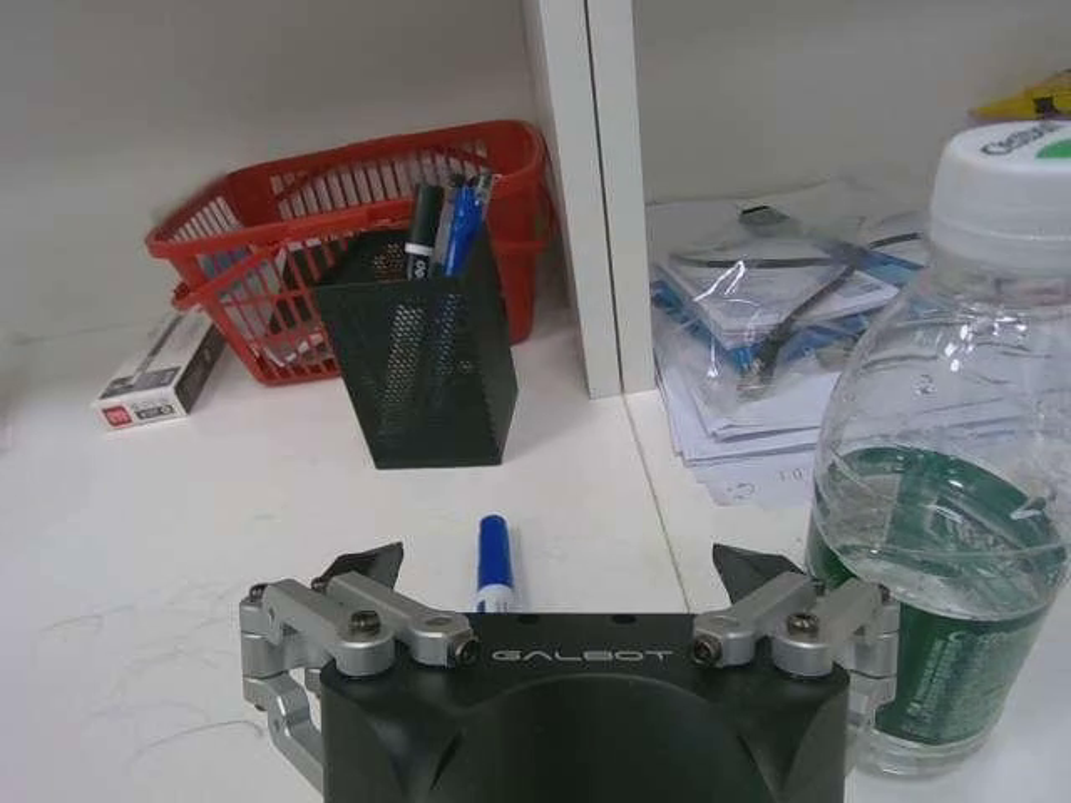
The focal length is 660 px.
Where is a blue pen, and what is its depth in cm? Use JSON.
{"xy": [492, 572], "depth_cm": 27.0}
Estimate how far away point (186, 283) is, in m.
0.400
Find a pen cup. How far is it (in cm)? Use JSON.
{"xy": [422, 347], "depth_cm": 31.1}
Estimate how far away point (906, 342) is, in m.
0.140
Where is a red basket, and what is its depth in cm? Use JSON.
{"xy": [251, 243], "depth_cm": 37.4}
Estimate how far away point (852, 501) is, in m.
0.155
